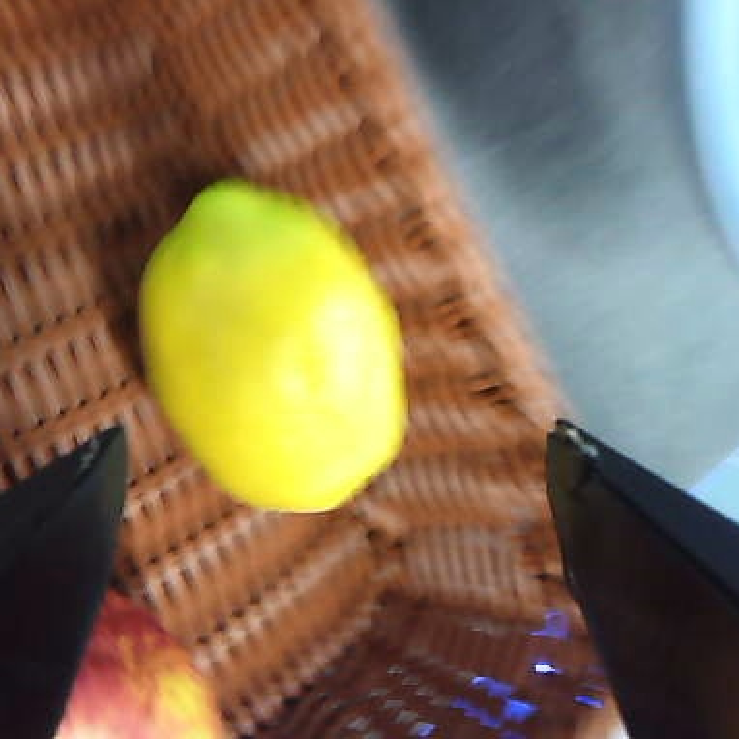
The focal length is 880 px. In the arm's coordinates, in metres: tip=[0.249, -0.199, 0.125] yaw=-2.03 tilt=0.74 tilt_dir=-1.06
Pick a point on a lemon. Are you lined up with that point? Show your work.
Lemon: at (271, 347)
Where the gripper would land if lowered straight down: (206, 461)
Offset right in the picture: about 0.009 m
Offset up in the picture: about 0.023 m
Picture right, in the arm's axes = (cos(yaw), sin(yaw)) = (cos(-2.03), sin(-2.03)) = (-0.443, -0.896)
Picture up, in the arm's axes = (-sin(yaw), cos(yaw)) = (0.896, -0.443)
Move = offset right * picture right + offset up * picture up = 0.009 * (-0.443, -0.896) + 0.023 * (0.896, -0.443) = (0.017, -0.018) m
Target = tip + move = (0.249, -0.199) + (0.017, -0.018) = (0.266, -0.217) m
Length of the move = sqrt(0.017^2 + (-0.018)^2) = 0.025 m
Lined up (within 0.02 m)? 0.025 >= 0.02, so no
